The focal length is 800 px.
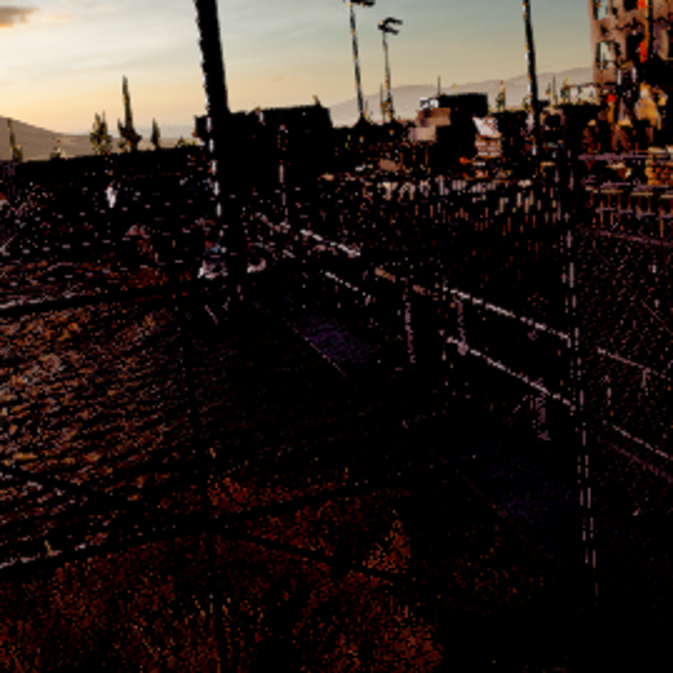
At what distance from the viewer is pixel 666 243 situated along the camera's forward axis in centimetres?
338

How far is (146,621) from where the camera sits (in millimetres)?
5177

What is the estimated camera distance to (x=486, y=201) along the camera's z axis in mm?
32978

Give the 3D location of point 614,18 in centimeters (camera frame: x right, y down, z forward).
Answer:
(2182, -2504, 5696)

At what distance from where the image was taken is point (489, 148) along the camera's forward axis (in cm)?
3366

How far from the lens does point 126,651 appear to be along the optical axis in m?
5.00

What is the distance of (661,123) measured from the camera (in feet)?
80.5

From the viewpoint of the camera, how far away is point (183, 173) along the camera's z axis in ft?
234

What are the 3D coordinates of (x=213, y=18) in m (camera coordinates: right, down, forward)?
(-1.91, -5.15, 12.34)

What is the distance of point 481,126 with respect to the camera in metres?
33.8

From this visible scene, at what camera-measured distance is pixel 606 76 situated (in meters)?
59.5

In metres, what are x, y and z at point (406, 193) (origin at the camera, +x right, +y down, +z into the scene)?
(3.91, -7.95, 41.85)
